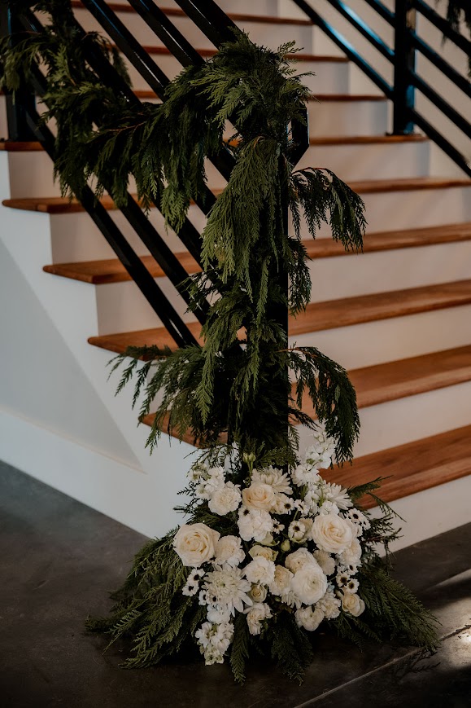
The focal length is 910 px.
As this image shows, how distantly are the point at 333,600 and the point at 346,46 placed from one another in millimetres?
2633

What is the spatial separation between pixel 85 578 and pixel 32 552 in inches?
10.2

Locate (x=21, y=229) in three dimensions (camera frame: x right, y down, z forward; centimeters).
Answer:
(-69, -40, 291)

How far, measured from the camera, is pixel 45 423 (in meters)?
3.16

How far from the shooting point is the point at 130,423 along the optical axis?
2.67 meters

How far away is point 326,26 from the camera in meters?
3.91

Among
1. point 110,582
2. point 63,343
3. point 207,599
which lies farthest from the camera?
point 63,343

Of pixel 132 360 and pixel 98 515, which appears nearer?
pixel 132 360

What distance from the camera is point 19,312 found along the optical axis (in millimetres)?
3094

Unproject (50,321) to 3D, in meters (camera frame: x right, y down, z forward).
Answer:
(-0.59, -0.10, 2.90)

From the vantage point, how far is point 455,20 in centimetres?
308

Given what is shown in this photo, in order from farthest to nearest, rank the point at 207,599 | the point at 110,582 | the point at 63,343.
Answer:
1. the point at 63,343
2. the point at 110,582
3. the point at 207,599

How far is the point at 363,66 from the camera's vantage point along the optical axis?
386cm

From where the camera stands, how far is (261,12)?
4.12 metres

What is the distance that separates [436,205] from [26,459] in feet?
5.98

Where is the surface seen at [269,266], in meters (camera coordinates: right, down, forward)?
(0.08, -0.19, 2.01)

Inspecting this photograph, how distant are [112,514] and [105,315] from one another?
2.08 feet

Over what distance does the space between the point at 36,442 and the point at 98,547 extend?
0.69m

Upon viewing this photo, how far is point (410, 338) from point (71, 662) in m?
1.50

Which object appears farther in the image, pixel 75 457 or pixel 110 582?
pixel 75 457

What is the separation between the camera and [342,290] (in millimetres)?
3012

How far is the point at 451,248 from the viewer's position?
3268 millimetres

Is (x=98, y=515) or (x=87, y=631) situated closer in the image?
(x=87, y=631)
